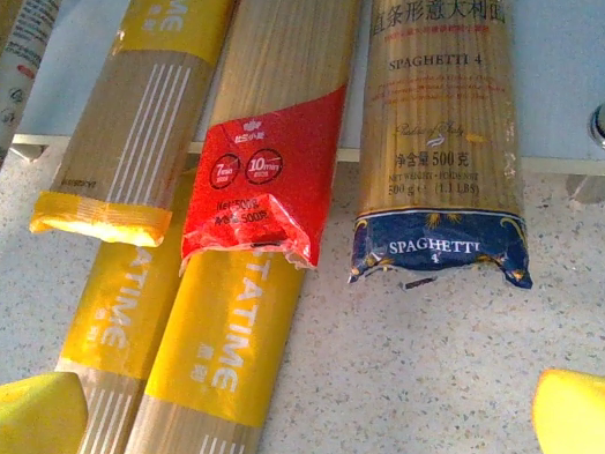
Depth to the spot at pixel (71, 8), please. Measure in meters. 0.382
Depth to the yellow pack @ (137, 95), please. Measure in meters. 0.286
Depth to the spot at pixel (222, 362), please. Measure in meters. 0.276
Depth to the spot at pixel (38, 253), please. Measure in meters. 0.380
Depth to the spot at pixel (79, 69), please. Measure in meters. 0.350
Depth to the spot at pixel (75, 391), please. Measure in meters. 0.091
Check whether the spot at pixel (500, 81) lies at a greater depth than the spot at pixel (58, 19). (yes/no) No.
